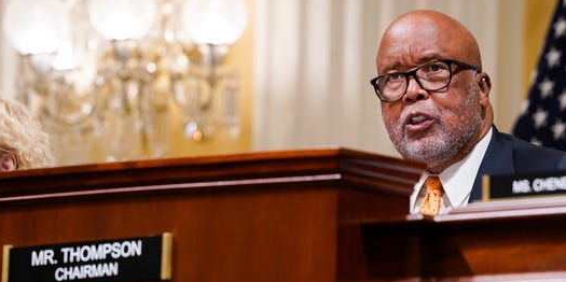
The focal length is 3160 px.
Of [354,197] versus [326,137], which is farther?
[326,137]

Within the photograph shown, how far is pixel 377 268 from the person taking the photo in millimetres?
5371

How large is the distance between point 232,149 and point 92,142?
0.66 meters

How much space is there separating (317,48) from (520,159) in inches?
239

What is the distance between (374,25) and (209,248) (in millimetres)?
8404

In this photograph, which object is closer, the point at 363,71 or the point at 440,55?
the point at 440,55

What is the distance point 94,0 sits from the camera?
13554 millimetres

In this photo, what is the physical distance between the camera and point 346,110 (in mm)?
13824

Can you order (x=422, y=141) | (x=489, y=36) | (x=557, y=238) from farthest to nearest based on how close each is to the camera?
1. (x=489, y=36)
2. (x=422, y=141)
3. (x=557, y=238)

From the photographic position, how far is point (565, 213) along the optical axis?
5.20 metres

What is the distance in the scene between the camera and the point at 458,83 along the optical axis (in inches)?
320

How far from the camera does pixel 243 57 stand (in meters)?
14.5

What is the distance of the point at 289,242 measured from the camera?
5305 mm

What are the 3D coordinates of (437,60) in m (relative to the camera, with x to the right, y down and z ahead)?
(0.40, -0.21, 8.11)

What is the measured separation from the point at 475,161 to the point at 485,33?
17.9ft

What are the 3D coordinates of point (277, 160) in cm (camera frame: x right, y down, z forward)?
(-1, 3, 532)

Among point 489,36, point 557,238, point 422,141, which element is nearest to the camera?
point 557,238

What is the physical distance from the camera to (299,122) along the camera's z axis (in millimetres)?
14005

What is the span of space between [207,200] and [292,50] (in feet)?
28.2

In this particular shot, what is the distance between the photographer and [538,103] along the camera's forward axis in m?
12.8

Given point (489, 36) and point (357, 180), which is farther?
point (489, 36)

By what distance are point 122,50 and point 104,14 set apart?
213 millimetres

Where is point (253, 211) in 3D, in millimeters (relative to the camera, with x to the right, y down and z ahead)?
(-50, 120, 5384)
